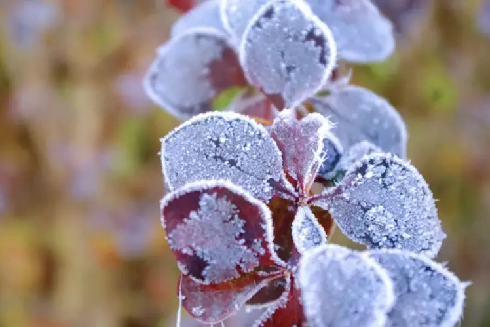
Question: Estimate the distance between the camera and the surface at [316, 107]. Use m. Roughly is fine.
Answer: 0.18 m.

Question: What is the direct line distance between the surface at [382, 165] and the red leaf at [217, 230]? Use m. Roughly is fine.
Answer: 0.03 m.

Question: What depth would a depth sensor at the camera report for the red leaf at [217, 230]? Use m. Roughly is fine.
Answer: 0.14 m.

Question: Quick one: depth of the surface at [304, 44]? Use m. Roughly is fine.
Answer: 0.16 m.

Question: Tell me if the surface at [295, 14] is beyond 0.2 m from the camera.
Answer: Nope.

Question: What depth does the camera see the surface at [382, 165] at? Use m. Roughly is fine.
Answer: 0.15 m.

